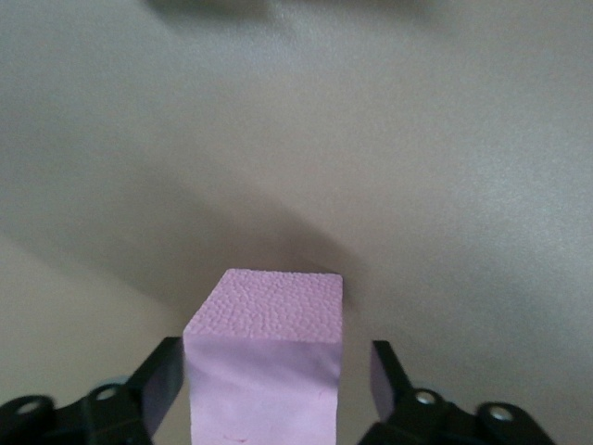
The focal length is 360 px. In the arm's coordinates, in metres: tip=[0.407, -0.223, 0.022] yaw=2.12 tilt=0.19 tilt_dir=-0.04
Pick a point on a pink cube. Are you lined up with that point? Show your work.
Pink cube: pixel (265, 367)
Where the gripper would land: (276, 362)
Gap right in the image: about 0.001 m
Gap up in the image: about 0.017 m
Image right, in the arm's axes = (cos(yaw), sin(yaw)) = (cos(2.12), sin(2.12)) = (-0.522, 0.853)
Image up, in the arm's axes = (-sin(yaw), cos(yaw)) = (-0.853, -0.522)
Move = gap right * image right + gap up * image up = 0.001 * (-0.522, 0.853) + 0.017 * (-0.853, -0.522) = (-0.015, -0.008) m
Target = tip + move = (0.407, -0.223) + (-0.015, -0.008) = (0.392, -0.231) m
Length of the move = sqrt((-0.015)^2 + (-0.008)^2) = 0.017 m
Lined up (within 0.02 m)? 0.017 < 0.02, so yes
